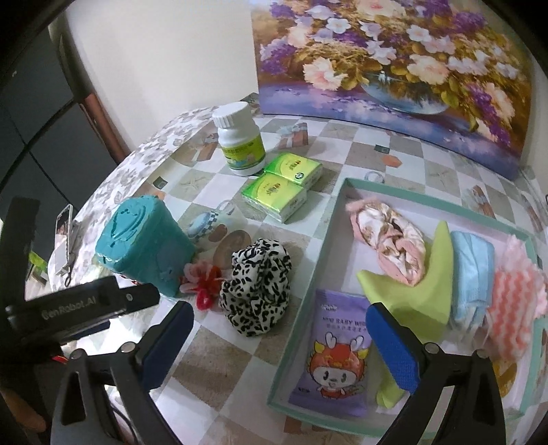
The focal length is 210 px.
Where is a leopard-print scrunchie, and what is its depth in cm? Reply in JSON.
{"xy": [258, 285], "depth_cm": 16.9}
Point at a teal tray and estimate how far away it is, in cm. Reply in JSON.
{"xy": [404, 193], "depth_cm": 20.0}
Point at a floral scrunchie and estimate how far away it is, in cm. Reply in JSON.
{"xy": [390, 246], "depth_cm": 16.3}
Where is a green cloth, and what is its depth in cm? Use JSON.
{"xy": [425, 284], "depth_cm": 13.1}
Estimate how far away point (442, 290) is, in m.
0.116
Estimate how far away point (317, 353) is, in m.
0.142
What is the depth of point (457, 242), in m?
0.151
